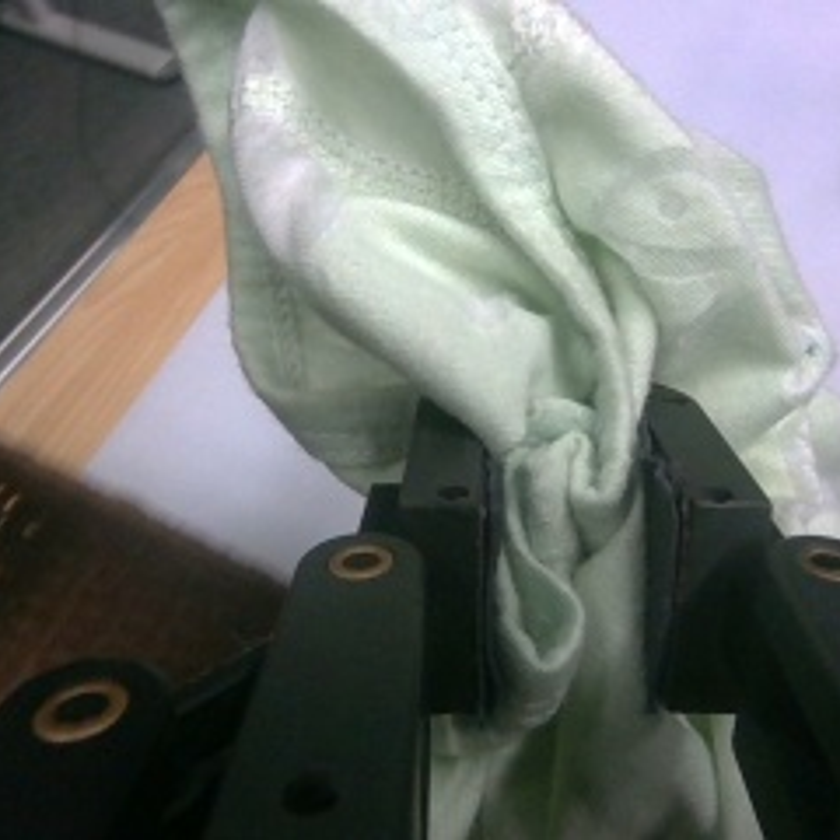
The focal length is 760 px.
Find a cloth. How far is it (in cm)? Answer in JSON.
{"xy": [512, 253], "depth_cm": 10.1}
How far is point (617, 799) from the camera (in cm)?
9.0
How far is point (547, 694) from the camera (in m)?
0.088
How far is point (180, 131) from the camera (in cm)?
146.6
